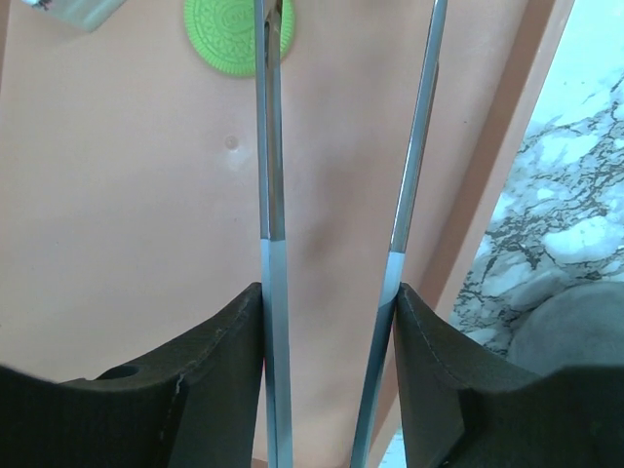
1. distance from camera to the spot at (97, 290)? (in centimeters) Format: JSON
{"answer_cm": 21.8}
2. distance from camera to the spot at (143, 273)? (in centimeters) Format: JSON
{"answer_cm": 21.3}
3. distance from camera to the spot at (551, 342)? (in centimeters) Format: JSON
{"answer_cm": 16.6}
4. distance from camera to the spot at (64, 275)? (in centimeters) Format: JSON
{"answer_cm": 21.8}
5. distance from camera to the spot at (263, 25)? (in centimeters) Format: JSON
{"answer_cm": 13.3}
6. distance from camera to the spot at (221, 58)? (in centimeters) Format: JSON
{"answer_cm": 17.8}
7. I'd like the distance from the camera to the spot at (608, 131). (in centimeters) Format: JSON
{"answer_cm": 18.7}
